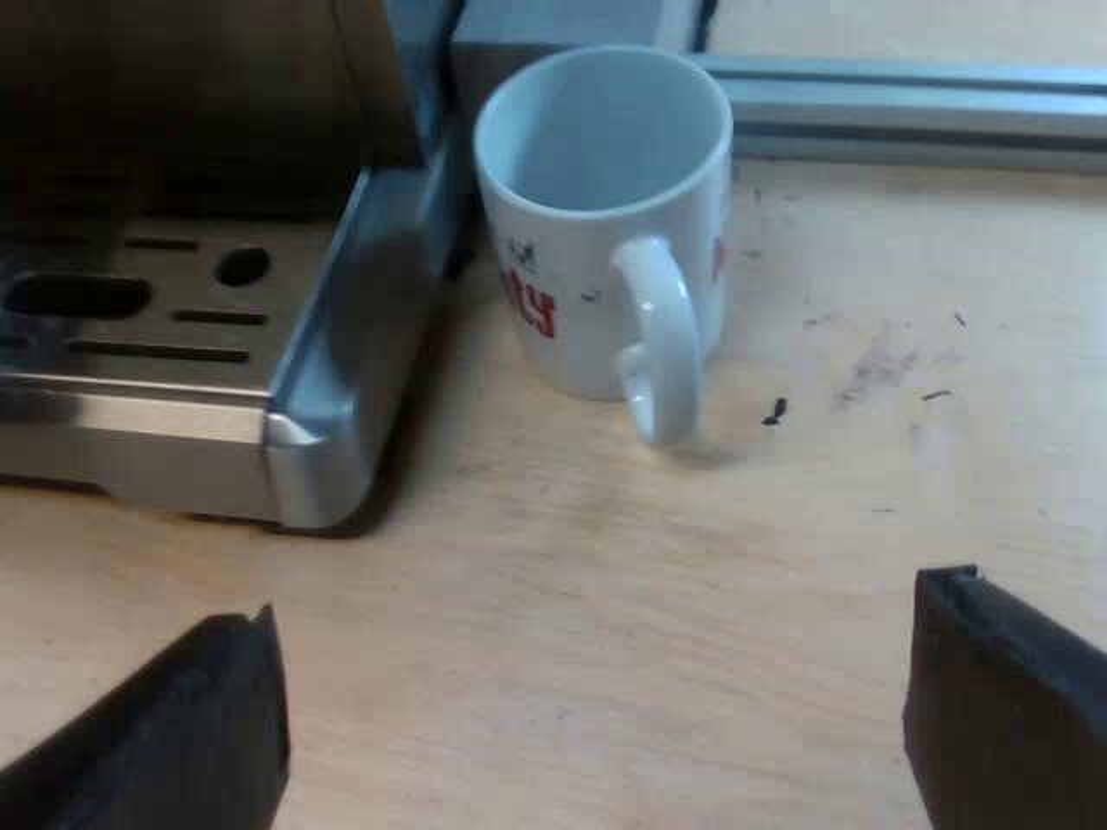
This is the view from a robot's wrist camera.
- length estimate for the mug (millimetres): 122
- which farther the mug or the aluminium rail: aluminium rail
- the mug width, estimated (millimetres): 78
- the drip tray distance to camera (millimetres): 364
